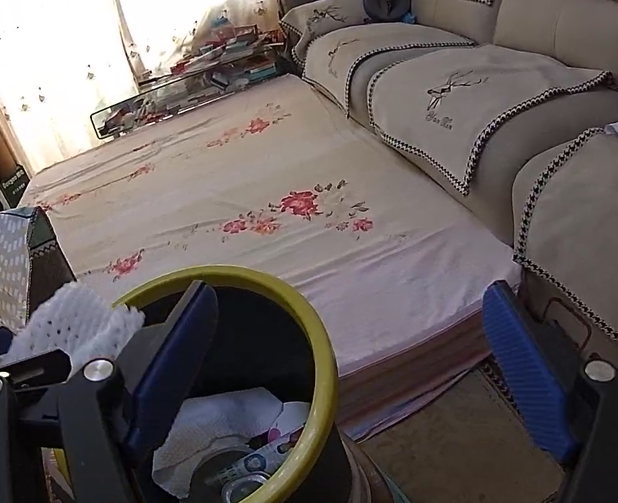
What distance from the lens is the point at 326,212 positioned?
1.17m

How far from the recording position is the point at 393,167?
125.9cm

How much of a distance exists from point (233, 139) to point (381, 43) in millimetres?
750

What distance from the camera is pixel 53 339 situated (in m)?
0.23

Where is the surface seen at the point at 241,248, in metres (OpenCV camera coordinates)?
(-0.186, -0.006, 1.133)

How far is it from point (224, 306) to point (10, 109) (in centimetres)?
283.1

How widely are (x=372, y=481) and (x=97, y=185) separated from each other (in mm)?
1770

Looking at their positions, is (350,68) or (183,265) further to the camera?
(350,68)

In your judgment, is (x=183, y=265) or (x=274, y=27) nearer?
(x=183, y=265)

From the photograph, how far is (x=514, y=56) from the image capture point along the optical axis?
3.383 ft

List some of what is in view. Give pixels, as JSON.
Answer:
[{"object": "net", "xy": [75, 321]}]

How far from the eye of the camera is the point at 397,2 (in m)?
1.71

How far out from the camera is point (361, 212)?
1.13 meters

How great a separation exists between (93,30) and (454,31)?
2153mm

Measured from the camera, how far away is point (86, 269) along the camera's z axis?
1.23 m

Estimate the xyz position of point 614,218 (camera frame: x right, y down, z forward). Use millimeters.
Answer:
(492, -34, 538)

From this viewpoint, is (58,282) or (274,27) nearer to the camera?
(58,282)

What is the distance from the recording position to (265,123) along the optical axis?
1779mm
